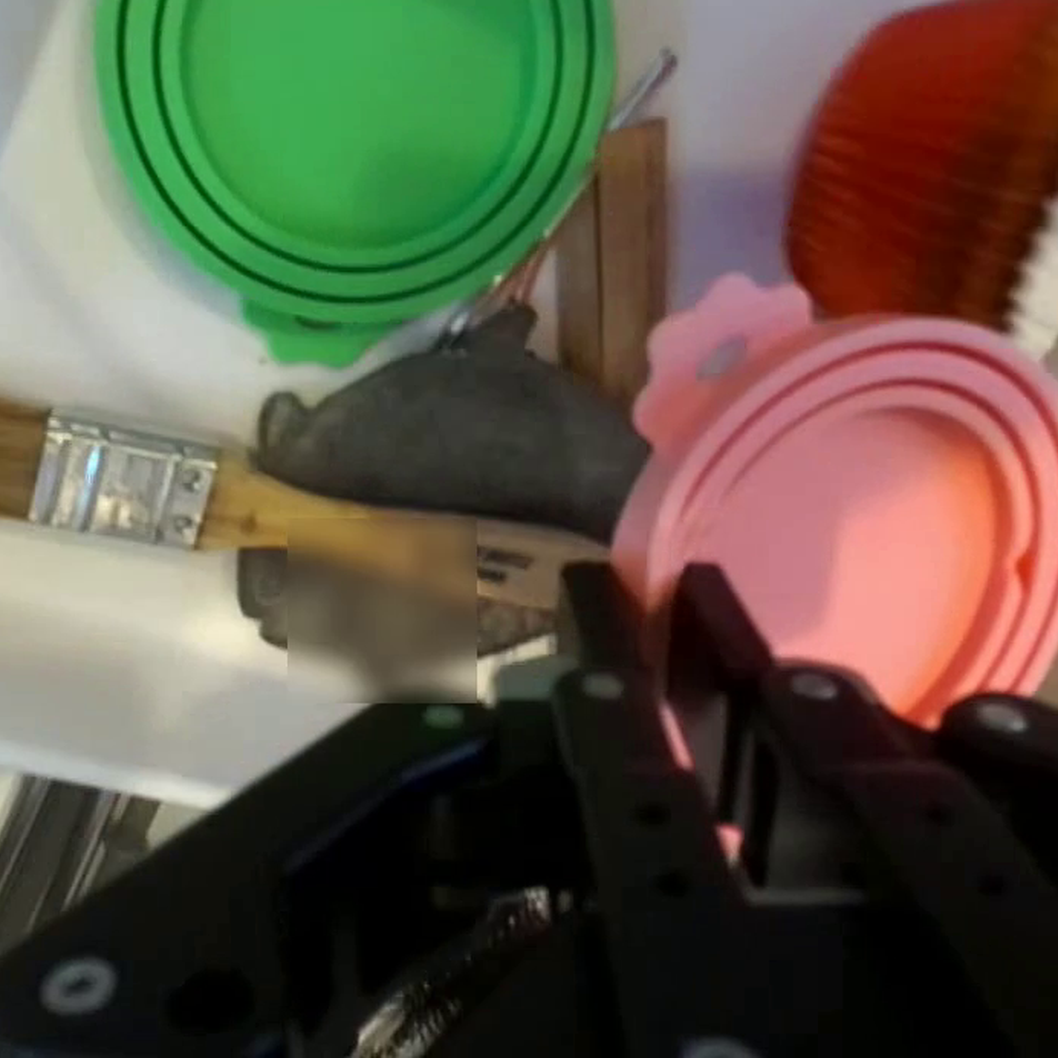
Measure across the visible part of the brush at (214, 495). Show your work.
Real size ≈ 2.0 cm
Edges: (203, 550), (225, 450)
Apparent size = √((225 − 203)² + (550 − 450)²) = 102 px
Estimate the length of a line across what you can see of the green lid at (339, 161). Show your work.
Real size ≈ 8.1 cm
Edges: (116, 161), (587, 161)
Apparent size = 587 − 116 = 471 px
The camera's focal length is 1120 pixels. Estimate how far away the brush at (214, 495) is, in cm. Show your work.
Distance from the camera = focal length × real size / apparent size = 1120 × 2.0 / 102 = 22.0 cm
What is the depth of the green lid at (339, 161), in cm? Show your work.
Distance from the camera = focal length × real size / apparent size = 1120 × 8.1 / 471 = 19.3 cm
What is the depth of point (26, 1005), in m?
0.080
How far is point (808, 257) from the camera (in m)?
0.219
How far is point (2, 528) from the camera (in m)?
0.216
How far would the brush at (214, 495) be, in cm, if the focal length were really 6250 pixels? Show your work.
Distance from the camera = focal length × real size / apparent size = 6250 × 2.0 / 102 = 122.5 cm
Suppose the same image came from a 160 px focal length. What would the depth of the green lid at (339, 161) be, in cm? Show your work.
Distance from the camera = focal length × real size / apparent size = 160 × 8.1 / 471 = 2.8 cm
